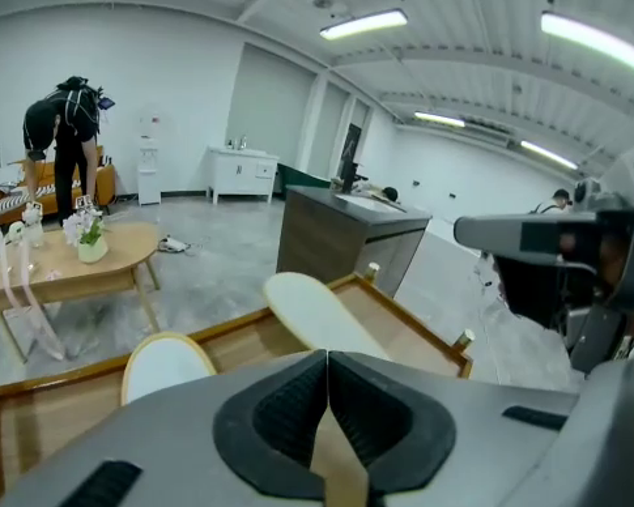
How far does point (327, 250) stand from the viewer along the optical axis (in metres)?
0.78

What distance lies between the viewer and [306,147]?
3644 millimetres

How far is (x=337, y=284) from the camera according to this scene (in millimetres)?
390

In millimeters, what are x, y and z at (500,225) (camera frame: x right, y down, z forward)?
(119, -19, 99)

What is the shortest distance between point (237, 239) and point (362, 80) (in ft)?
13.96

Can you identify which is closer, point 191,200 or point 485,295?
point 485,295

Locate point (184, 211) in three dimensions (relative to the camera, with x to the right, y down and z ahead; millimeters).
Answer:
(-1667, -539, 2221)

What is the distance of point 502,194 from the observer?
3.48m

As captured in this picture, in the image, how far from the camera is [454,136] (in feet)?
12.67

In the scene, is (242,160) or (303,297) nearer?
(303,297)

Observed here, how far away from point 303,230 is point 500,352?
1928mm

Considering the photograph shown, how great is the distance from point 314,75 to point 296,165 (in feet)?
5.98

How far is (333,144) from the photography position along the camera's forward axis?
419.1cm

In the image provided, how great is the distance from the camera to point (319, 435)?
16.7 cm

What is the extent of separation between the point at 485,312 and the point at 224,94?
4431mm

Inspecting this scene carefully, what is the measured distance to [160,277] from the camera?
1.17m

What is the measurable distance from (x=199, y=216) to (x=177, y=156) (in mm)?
1108

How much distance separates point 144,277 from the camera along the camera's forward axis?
111.3 centimetres

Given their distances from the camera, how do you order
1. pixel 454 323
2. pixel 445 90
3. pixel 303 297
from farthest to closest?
pixel 445 90 → pixel 454 323 → pixel 303 297

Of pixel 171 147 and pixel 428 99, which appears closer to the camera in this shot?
pixel 171 147

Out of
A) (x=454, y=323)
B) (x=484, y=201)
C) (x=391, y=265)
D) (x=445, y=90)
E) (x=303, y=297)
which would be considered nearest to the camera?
(x=303, y=297)

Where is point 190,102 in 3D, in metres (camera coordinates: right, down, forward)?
(-1.742, -2.061, 2.058)

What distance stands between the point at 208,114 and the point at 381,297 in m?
3.31
